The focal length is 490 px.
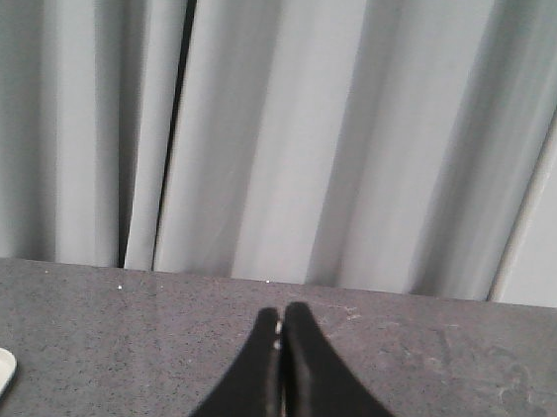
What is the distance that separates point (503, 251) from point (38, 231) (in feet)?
2.324

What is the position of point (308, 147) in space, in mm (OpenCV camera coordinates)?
(42, -85, 683)

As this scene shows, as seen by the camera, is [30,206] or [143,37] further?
[30,206]

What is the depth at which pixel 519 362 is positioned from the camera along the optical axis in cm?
65.2

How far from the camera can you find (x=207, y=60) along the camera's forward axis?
2.016 feet

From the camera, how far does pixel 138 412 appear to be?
49.5 centimetres

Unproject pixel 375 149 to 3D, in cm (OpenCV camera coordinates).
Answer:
(14.3, -8.7, 71.9)

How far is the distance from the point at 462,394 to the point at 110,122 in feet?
1.819

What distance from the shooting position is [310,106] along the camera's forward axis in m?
0.665

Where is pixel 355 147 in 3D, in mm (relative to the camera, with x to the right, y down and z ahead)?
(111, -88, 703)

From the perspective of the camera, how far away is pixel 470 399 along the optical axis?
1.889 ft

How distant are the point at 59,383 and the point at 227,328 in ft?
0.665

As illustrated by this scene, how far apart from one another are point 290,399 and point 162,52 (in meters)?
0.581

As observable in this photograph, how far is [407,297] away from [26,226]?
584 millimetres

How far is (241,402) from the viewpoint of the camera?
0.074m

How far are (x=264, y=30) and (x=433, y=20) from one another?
0.726ft

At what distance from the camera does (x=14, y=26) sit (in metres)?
0.610

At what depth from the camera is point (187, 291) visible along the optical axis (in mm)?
697

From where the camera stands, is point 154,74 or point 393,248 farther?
point 393,248

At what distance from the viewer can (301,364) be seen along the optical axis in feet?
0.279

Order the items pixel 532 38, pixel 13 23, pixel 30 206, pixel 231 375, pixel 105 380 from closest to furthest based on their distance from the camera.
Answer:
1. pixel 231 375
2. pixel 105 380
3. pixel 13 23
4. pixel 532 38
5. pixel 30 206

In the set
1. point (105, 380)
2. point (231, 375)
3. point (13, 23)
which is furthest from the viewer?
point (13, 23)

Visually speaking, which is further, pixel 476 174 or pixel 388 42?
pixel 476 174
